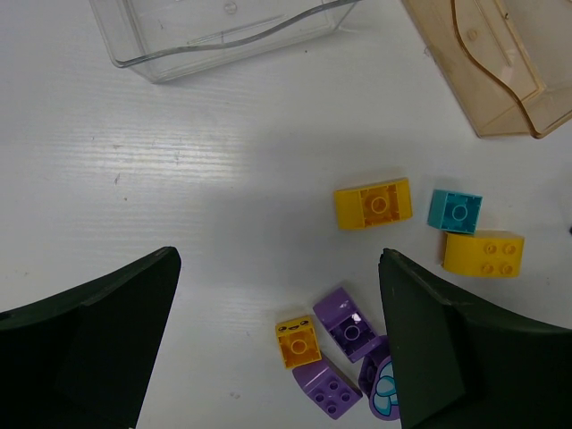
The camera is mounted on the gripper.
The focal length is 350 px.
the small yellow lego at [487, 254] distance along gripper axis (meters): 0.070
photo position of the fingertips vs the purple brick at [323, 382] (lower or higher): higher
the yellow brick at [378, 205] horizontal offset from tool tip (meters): right: 0.079
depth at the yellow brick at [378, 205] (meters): 0.282
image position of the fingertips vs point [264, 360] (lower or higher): higher
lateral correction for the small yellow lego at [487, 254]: right
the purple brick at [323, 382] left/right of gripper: right
